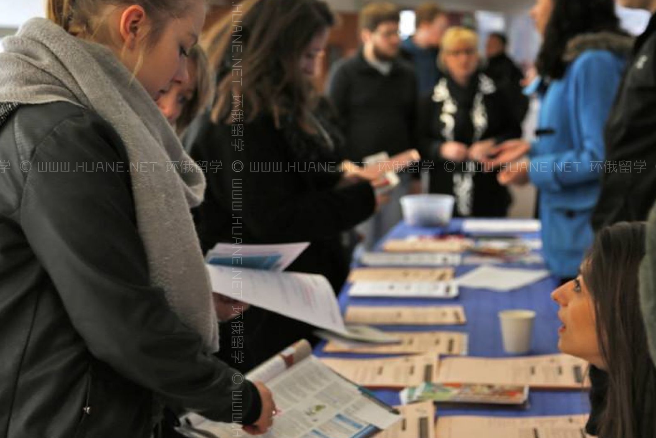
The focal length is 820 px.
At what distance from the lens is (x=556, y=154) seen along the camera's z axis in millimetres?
2616

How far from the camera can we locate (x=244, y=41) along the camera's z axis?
78.4 inches

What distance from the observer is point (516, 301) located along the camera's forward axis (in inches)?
90.1

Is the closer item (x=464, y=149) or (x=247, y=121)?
(x=247, y=121)

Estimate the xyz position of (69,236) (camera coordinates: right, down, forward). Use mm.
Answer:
(-287, 19, 913)

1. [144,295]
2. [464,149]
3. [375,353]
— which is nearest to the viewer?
[144,295]

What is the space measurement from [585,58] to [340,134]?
31.3 inches

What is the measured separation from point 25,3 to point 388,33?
2592mm

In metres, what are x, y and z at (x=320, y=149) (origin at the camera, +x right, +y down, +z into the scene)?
(-0.02, -0.17, 2.02)

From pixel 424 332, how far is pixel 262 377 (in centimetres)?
72

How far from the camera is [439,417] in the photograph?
1.48m

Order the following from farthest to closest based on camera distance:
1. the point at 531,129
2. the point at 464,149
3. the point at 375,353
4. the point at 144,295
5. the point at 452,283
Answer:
the point at 531,129 → the point at 464,149 → the point at 452,283 → the point at 375,353 → the point at 144,295

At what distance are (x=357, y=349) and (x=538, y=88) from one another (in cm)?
148

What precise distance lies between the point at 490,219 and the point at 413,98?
4.30 feet

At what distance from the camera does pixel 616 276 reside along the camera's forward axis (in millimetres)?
1077

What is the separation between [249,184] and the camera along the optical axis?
74.4 inches

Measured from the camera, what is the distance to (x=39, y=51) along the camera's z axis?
99 cm

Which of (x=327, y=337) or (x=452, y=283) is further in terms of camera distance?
(x=452, y=283)

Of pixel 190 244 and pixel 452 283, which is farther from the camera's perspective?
pixel 452 283

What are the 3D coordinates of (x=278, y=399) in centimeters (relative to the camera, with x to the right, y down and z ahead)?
(-8, 30, 138)

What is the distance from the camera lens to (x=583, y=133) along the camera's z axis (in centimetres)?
248

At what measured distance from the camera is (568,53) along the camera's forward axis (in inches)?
101

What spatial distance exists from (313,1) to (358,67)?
9.10 ft
